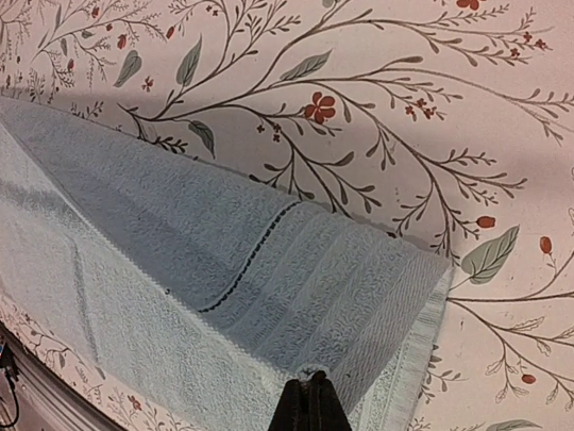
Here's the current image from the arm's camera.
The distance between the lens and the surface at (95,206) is 8 inches.
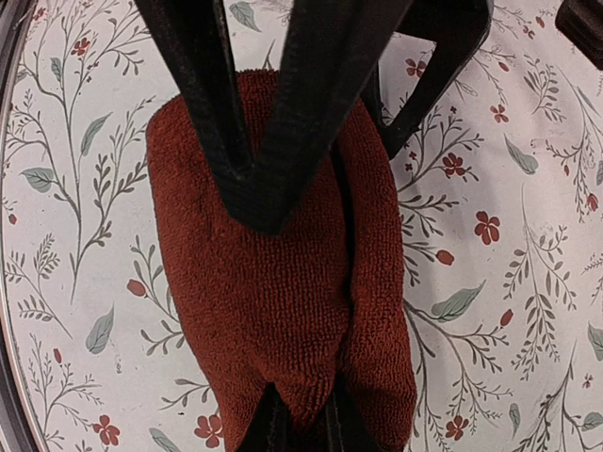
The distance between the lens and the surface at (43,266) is 5 inches.
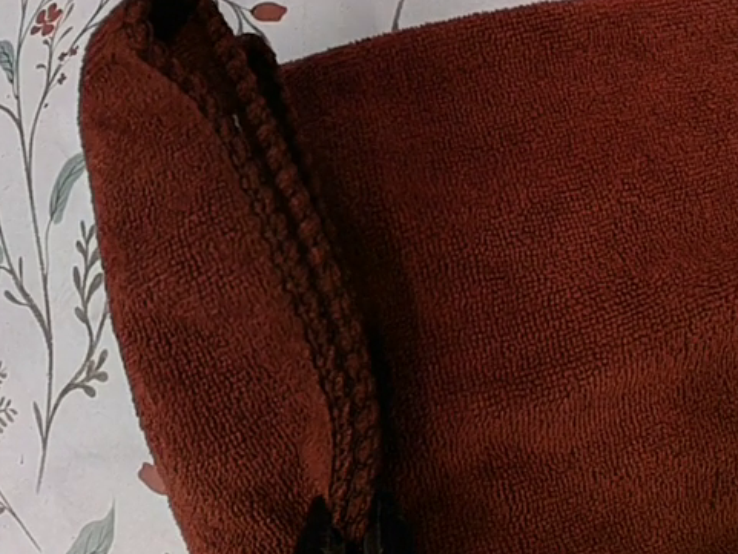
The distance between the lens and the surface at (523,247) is 4 inches.
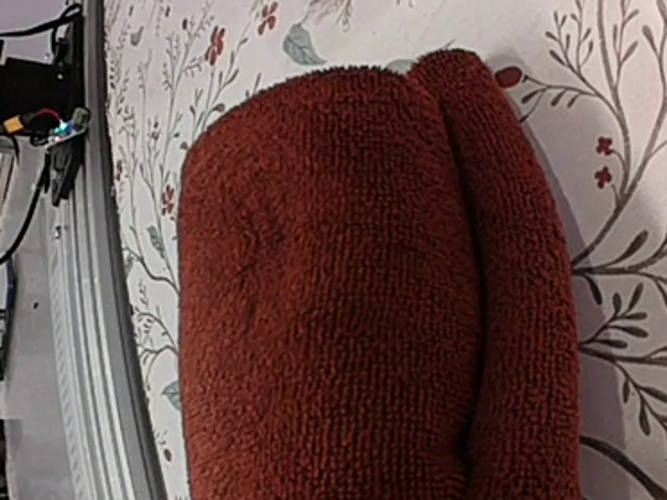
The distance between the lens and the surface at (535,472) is 3 inches.
